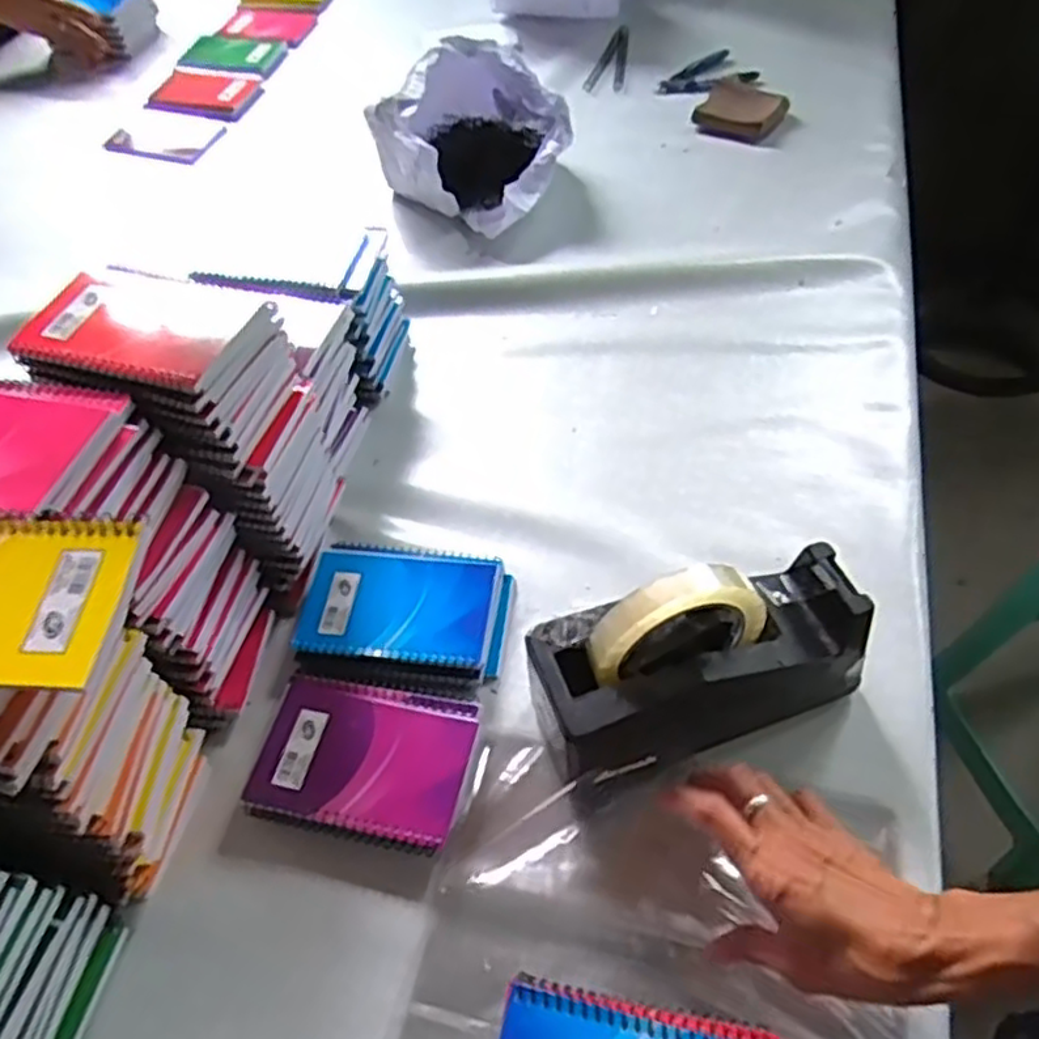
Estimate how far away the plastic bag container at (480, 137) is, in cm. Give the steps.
Opposite edges: (393, 192), (528, 65)
True size ≈ 19.6 cm
Apparent size = √((528 - 393)² + (192 - 65)²) = 185 px
Focal length ≈ 830 px
Distance = focal length × true size / apparent size = 830 × 19.6 / 185 = 87.9 cm
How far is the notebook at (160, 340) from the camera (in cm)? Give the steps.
Opposite edges: (9, 350), (278, 325)
True size ≈ 16.1 cm
Apparent size = √((278 - 9)² + (350 - 325)²) = 270 px
Distance = focal length × true size / apparent size = 830 × 16.1 / 270 = 49.5 cm
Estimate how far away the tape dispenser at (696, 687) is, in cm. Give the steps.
Opposite edges: (534, 710), (873, 612)
True size ≈ 21.2 cm
Apparent size = √((873 - 534)² + (710 - 612)²) = 353 px
Distance = focal length × true size / apparent size = 830 × 21.2 / 353 = 49.8 cm
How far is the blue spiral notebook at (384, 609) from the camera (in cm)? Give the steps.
Opposite edges: (304, 597), (493, 618)
True size ≈ 13.6 cm
Apparent size = √((493 - 304)² + (618 - 597)²) = 190 px
Distance = focal length × true size / apparent size = 830 × 13.6 / 190 = 59.4 cm
